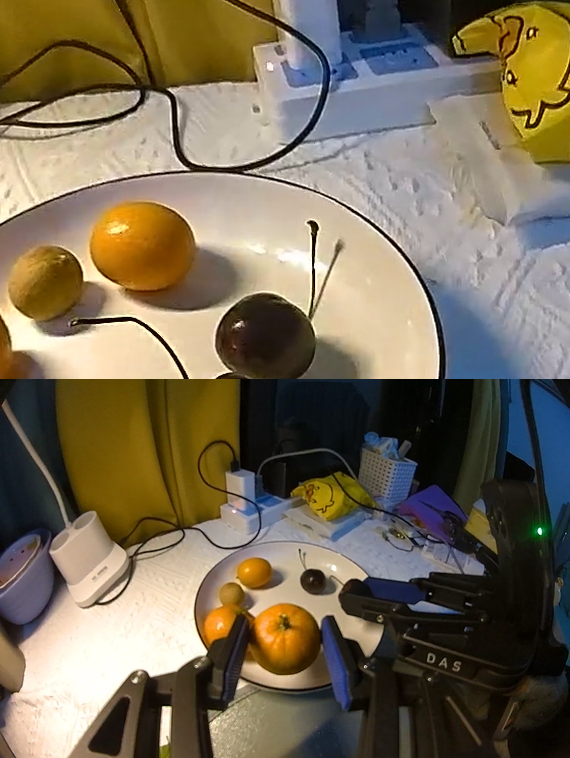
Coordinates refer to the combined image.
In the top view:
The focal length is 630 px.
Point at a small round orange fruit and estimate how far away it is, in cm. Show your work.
Location: (140, 247)
Opposite edges: (99, 218), (187, 274)
Span in the image = √((187 − 99)² + (274 − 218)²) = 104 px
True span ≈ 3.7 cm
Distance from the camera = focal length × true span ÷ span in the image = 630 × 3.7 ÷ 104 = 22.4 cm
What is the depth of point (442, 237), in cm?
22.9
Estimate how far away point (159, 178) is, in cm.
24.1
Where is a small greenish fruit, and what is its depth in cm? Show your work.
Location: (43, 280)
Opposite edges: (8, 295), (83, 270)
Span in the image = √((83 − 8)² + (295 − 270)²) = 79 px
True span ≈ 2.8 cm
Distance from the camera = focal length × true span ÷ span in the image = 630 × 2.8 ÷ 79 = 22.3 cm
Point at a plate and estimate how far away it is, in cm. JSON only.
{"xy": [379, 302], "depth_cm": 18.7}
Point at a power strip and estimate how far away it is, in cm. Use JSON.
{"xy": [363, 79], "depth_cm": 28.5}
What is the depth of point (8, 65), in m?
0.386
